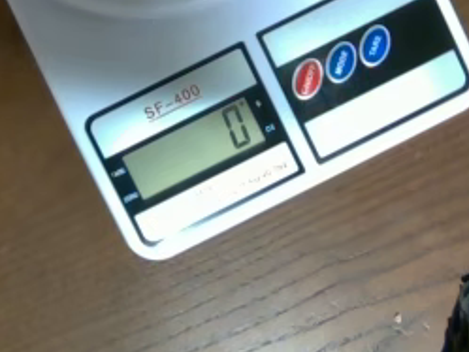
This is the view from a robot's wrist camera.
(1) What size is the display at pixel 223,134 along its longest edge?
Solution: 2.0 inches.
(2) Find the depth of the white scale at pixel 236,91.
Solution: 9.1 inches.
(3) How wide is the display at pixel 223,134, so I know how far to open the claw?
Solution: 0.7 inches.
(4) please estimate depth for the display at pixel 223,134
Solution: 9.1 inches.
